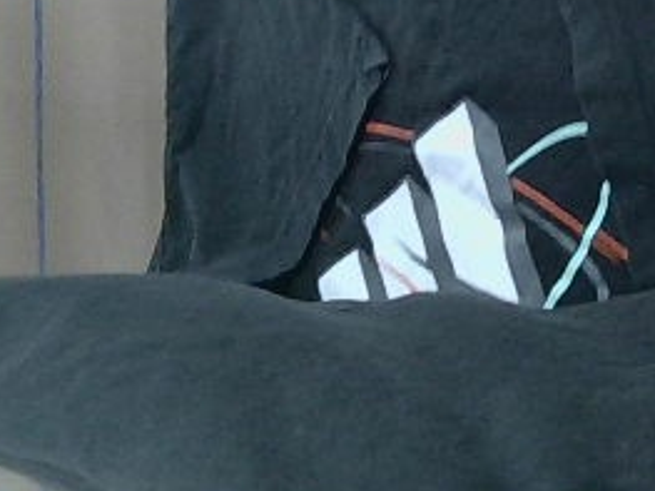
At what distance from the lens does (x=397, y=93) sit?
501 mm

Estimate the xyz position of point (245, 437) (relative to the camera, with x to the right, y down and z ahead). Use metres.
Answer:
(-0.017, 0.041, 0.251)

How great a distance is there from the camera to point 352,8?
20.51 inches

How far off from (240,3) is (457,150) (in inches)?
6.87

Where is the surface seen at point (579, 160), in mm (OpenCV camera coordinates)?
(94, -32, 422)

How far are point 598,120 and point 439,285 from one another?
0.115 metres

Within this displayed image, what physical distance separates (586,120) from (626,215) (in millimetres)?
38

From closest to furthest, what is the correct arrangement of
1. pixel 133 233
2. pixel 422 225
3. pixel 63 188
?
pixel 422 225 → pixel 133 233 → pixel 63 188

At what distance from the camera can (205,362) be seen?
27.1 centimetres

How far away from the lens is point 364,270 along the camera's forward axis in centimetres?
53.1

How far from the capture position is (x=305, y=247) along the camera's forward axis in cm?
56.4

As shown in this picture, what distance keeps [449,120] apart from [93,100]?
0.340 m

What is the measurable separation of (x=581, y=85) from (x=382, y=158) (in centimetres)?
12.3

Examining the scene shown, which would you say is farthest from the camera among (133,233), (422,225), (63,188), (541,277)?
(63,188)

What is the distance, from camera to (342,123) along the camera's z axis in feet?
1.747

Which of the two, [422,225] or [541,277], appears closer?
[541,277]

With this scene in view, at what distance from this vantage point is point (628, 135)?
0.397m

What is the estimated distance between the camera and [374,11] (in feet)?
1.669

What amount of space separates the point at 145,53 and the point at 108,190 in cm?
9.9

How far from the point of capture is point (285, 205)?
0.573 meters

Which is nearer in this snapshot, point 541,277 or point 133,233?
point 541,277

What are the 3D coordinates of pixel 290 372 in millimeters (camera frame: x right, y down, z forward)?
(-8, 29, 264)

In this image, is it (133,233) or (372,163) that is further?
(133,233)
